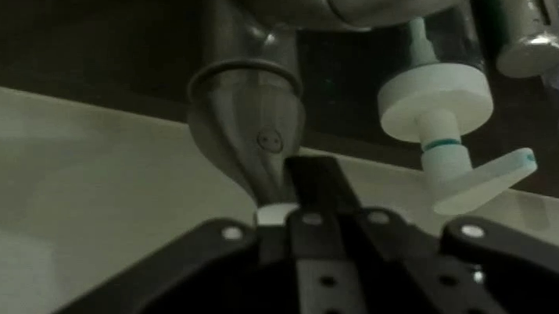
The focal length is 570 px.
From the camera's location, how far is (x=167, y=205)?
321 mm

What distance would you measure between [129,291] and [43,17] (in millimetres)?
261

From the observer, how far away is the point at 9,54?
29.8 cm

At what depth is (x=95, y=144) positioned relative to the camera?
31.4 centimetres

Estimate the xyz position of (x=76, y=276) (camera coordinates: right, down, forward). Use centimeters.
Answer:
(-10.4, 6.2, 28.5)

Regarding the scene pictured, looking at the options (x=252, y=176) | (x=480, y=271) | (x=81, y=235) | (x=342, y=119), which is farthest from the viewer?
(x=342, y=119)

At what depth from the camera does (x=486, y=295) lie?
9.9 centimetres

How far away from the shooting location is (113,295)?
9.9cm

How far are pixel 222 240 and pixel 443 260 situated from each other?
42 mm

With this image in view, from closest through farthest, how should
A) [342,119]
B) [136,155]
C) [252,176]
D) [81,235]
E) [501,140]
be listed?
[252,176], [81,235], [136,155], [342,119], [501,140]

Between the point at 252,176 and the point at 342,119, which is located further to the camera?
the point at 342,119

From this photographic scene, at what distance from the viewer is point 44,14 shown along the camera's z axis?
314mm

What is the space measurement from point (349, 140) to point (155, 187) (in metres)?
0.13

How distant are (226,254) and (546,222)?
39.6cm

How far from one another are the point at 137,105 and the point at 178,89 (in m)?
0.03

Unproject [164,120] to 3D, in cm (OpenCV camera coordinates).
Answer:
(-6.9, -2.2, 33.9)

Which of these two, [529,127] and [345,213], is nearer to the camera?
[345,213]

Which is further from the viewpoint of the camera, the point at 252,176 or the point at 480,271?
the point at 252,176

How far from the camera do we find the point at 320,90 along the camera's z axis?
1.193ft

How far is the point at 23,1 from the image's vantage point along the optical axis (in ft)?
1.02

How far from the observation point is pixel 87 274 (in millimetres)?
288

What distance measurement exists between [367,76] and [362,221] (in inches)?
10.20

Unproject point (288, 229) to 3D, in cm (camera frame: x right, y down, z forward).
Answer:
(0.2, 1.6, 12.7)
